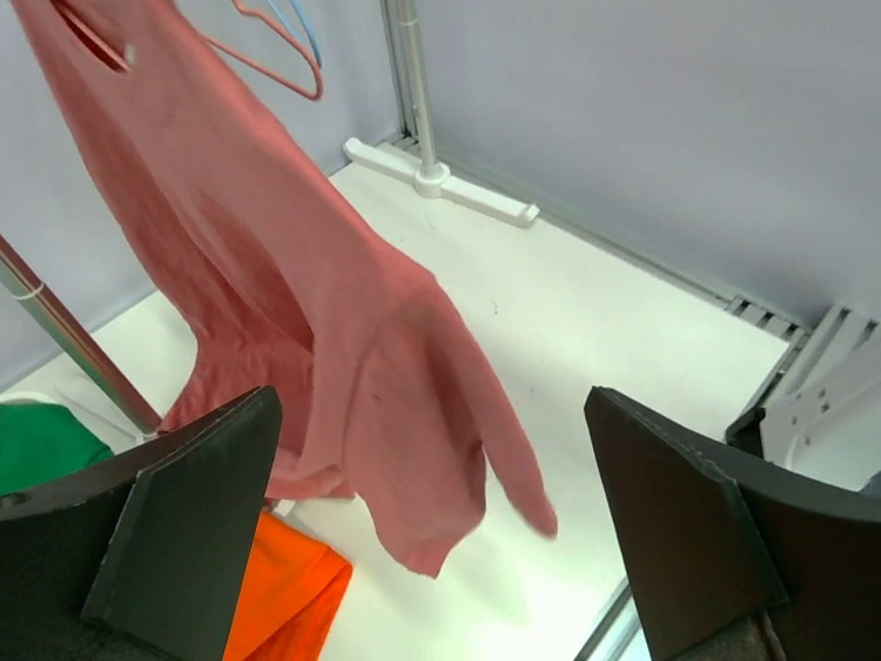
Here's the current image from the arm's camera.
(1) Holding the gripper still, which way must the pole at <29, 289> be shifted, right or left as the camera sees it, to end up at the gripper?
Solution: right
(2) If you counted objects on each side of the photo's vertical midline, which side's count, left or right, would include the orange cloth at <295, 584>?
Solution: left
(3) Which sideways error, left or right from the camera's view, does the pole at <29, 289> have when the gripper is the reference?
Solution: left
